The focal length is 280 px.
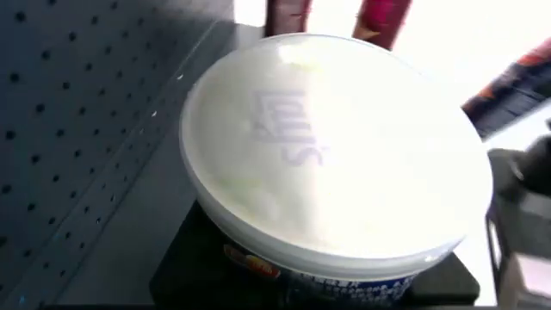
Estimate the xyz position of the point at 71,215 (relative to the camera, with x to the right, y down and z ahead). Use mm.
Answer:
(-171, 47, 237)

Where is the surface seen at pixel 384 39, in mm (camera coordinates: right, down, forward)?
(139, -154, 361)

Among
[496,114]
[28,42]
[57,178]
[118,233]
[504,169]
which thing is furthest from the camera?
[504,169]

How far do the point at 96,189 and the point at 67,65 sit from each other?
0.365 ft

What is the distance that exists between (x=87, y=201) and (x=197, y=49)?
0.27 metres

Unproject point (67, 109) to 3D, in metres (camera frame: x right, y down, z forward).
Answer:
(-0.160, -0.038, 0.217)

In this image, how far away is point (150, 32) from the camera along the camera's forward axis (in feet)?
0.99

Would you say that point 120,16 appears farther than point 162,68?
No

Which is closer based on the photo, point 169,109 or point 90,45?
point 90,45

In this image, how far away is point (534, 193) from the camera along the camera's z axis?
0.42 meters

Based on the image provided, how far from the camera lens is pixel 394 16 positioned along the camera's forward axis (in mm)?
341

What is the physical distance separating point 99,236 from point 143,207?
0.05 metres

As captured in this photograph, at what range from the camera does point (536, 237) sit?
401mm

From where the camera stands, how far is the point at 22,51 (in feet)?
0.58

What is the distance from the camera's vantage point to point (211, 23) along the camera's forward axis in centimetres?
44.7

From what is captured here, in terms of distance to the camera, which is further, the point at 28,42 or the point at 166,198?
the point at 166,198

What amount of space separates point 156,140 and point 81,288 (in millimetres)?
171

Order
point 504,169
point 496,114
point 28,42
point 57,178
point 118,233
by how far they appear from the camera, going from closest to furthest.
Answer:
point 28,42, point 57,178, point 118,233, point 496,114, point 504,169

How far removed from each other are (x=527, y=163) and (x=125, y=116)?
546 mm

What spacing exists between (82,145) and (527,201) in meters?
0.58

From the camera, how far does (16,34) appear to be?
6.78 inches

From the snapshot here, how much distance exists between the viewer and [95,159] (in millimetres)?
256

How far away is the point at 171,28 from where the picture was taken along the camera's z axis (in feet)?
1.13
